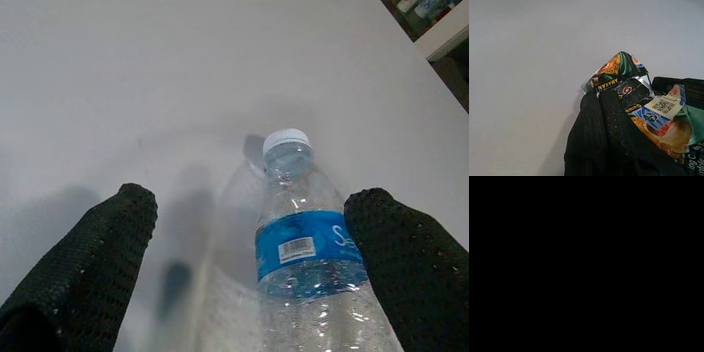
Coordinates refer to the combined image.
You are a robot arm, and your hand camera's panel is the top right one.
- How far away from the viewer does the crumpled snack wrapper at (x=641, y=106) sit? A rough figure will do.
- 4 inches
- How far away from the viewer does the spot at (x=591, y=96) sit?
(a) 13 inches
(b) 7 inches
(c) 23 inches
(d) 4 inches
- d
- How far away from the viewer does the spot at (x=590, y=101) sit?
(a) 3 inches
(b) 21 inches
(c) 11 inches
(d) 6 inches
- a
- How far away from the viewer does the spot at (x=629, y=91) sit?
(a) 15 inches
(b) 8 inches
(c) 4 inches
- c
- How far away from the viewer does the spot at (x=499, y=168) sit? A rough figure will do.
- 4 inches
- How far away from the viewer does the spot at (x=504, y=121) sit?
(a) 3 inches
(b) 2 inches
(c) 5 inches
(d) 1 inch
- c
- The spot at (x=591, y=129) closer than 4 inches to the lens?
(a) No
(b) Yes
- b
